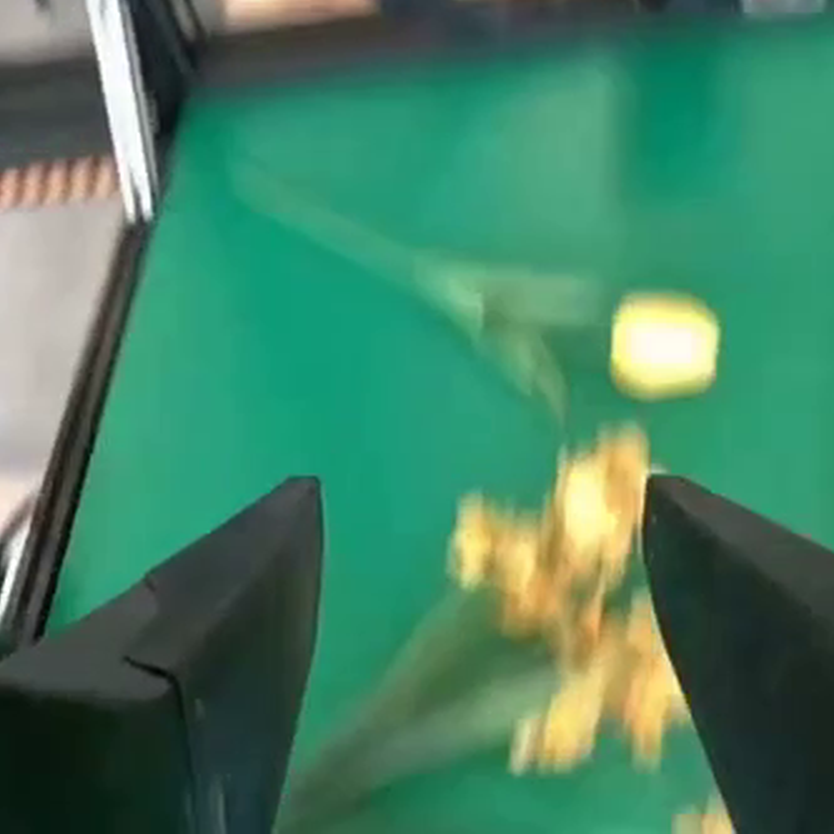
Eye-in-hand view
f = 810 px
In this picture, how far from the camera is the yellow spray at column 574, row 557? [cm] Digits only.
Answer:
31.8
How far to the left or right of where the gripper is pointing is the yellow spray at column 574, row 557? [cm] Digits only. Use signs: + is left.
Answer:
-5.6
